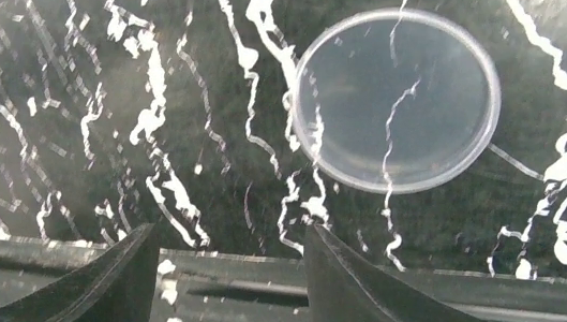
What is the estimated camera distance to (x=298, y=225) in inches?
8.18

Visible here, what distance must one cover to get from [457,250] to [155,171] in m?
0.13

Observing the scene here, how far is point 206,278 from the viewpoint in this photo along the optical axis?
253 millimetres

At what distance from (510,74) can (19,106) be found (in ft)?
0.68

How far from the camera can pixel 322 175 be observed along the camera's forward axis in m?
0.19

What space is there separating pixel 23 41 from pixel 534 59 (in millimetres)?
192

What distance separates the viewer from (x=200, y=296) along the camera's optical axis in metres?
0.26

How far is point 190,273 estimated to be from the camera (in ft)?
0.83

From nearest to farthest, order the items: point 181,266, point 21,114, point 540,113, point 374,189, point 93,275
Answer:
point 93,275 < point 540,113 < point 374,189 < point 21,114 < point 181,266

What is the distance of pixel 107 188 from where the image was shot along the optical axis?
0.23m

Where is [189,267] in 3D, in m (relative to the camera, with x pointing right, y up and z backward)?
(-0.052, -0.059, -0.250)

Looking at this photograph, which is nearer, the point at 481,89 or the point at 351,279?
the point at 351,279

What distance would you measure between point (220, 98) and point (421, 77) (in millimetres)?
74

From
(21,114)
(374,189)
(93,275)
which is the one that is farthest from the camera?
(21,114)

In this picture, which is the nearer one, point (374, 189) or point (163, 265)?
point (374, 189)

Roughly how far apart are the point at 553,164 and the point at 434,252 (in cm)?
5.7

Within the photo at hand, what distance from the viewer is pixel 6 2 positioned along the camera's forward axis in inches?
7.12

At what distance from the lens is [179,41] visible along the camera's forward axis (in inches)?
6.75

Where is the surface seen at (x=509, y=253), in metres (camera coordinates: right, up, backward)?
(0.087, -0.036, -0.187)

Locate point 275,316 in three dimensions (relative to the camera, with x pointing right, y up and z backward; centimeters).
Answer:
(-0.5, -8.6, -25.4)

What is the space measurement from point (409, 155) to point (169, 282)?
0.16m

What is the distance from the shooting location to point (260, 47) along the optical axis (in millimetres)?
165

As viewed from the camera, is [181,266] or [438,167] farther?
[181,266]
